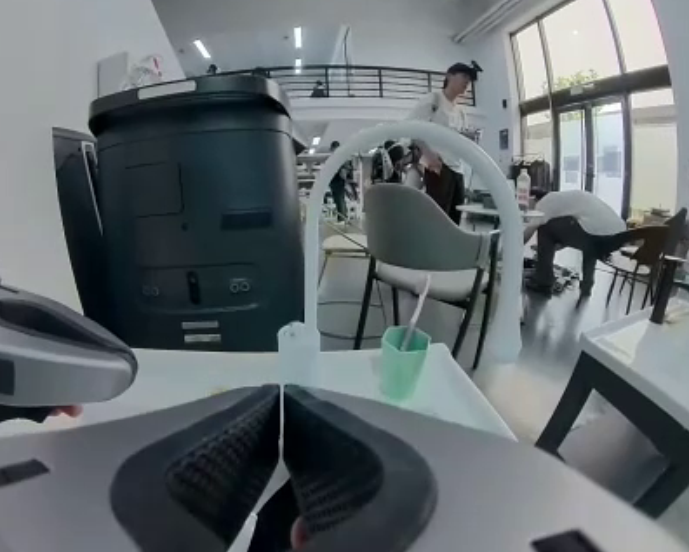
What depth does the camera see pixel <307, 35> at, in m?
It's about 4.248 meters away.
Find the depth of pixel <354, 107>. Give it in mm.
I'd say 5079 millimeters.
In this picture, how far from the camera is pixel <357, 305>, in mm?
Roughly 1834 millimeters.
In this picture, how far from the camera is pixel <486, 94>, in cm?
Depth: 510.8 centimeters.
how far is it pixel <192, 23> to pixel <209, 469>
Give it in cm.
Best guess: 680.3 centimeters.
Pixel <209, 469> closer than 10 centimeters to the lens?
yes
